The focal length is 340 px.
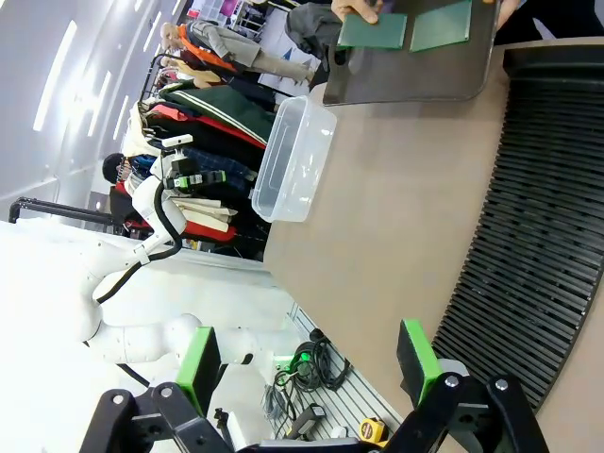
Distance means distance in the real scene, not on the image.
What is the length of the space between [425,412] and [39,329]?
2333 millimetres

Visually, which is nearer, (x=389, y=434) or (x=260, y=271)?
(x=389, y=434)

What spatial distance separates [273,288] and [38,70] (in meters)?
2.70

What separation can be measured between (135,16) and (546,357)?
656.4 cm

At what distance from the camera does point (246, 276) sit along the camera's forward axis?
2221 mm

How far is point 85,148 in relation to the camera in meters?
4.54

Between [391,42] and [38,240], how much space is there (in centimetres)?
205.0

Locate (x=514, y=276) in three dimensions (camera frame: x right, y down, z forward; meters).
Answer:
(0.243, 0.049, 0.335)

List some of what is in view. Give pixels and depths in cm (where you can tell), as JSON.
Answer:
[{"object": "rack", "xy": [528, 236], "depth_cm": 32.9}, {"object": "tray", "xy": [414, 75]}, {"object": "box", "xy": [293, 156], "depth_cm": 78.5}]

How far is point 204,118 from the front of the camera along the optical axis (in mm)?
1811

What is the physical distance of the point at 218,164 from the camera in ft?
6.25

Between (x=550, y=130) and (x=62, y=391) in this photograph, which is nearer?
(x=550, y=130)

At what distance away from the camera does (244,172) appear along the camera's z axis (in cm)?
198.7

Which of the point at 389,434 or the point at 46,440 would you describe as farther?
the point at 46,440

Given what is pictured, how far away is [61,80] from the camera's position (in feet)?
8.71

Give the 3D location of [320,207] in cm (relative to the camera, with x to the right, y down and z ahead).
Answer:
(4.4, -6.4, 83.1)

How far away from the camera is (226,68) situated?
3.15 metres

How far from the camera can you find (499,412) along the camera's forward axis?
3.04 inches
